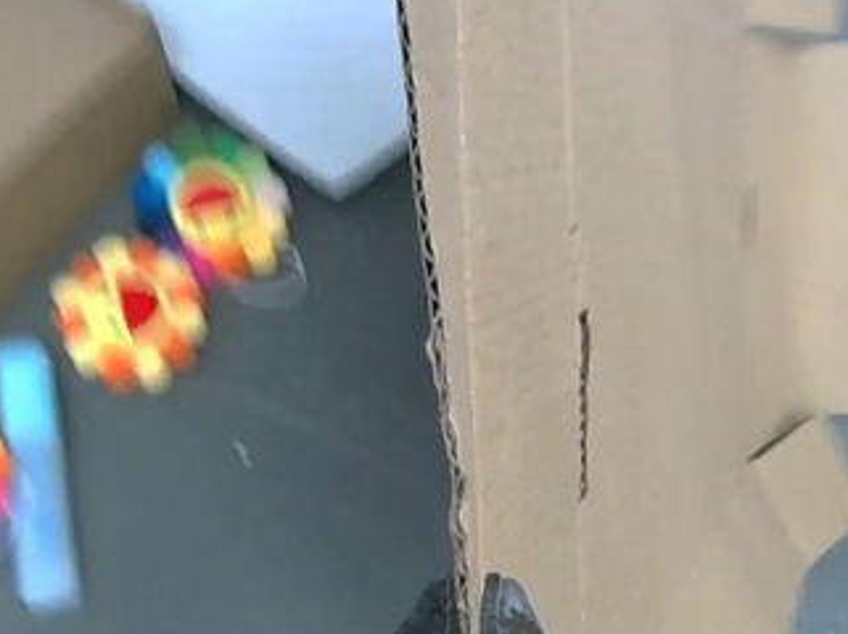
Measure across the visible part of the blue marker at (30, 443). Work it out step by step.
Physical size: about 12.5 cm
Edges: (18, 338), (51, 611)
Apparent size = sqrt((51 - 18)^2 + (611 - 338)^2) = 275 px
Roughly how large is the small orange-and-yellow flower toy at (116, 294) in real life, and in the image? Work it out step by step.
Physical size: about 7.3 cm
Edges: (87, 250), (172, 378)
Apparent size = sqrt((172 - 87)^2 + (378 - 250)^2) = 154 px
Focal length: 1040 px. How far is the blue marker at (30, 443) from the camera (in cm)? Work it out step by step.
Depth = focal length * physical size / apparent size = 1040 * 12.5 / 275 = 47.3 cm
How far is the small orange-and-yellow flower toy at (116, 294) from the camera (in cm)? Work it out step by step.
Depth = focal length * physical size / apparent size = 1040 * 7.3 / 154 = 49.3 cm
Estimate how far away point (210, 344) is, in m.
0.49
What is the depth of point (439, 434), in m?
0.49
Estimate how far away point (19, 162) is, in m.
0.45
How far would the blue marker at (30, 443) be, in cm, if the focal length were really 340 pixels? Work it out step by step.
Depth = focal length * physical size / apparent size = 340 * 12.5 / 275 = 15.5 cm
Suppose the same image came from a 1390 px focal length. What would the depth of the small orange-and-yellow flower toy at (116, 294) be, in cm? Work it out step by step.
Depth = focal length * physical size / apparent size = 1390 * 7.3 / 154 = 65.9 cm
